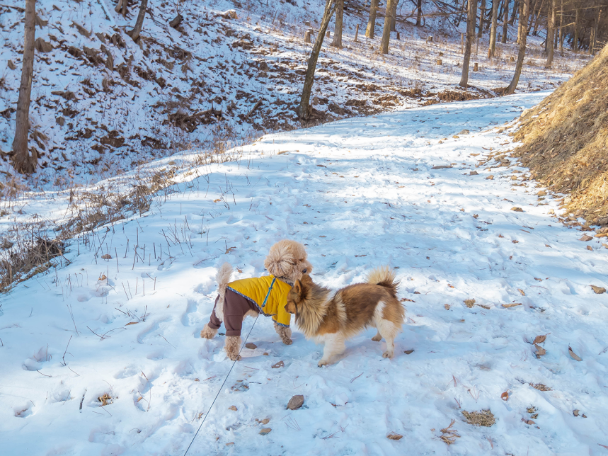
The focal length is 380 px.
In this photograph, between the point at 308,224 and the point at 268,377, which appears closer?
the point at 268,377

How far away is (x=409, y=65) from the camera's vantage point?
26624 millimetres

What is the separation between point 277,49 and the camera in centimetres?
2459

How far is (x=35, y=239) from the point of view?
6.71 metres

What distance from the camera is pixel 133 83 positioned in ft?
59.5

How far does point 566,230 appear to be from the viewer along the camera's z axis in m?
6.41

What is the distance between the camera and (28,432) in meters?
2.77

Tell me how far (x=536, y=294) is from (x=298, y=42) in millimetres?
25742

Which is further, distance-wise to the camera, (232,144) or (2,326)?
(232,144)

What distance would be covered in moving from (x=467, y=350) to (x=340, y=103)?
753 inches

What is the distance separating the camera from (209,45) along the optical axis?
23.2 metres

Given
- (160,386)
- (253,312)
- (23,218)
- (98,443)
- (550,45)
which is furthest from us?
(550,45)

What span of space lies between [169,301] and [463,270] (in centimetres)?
397

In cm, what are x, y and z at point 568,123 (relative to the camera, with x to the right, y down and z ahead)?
(659, -260, 926)

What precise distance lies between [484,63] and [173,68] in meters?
23.9

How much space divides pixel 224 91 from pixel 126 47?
5081 mm

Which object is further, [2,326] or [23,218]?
[23,218]

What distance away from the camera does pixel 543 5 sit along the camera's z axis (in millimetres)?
39820

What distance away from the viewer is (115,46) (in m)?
18.6

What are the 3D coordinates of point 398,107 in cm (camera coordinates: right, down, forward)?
(533, -677, 2103)

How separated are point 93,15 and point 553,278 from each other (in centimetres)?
2241

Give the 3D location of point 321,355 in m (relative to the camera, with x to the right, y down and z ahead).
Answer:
(0.18, 1.32, 3.89)

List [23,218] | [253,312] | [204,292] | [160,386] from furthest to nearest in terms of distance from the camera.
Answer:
1. [23,218]
2. [204,292]
3. [253,312]
4. [160,386]
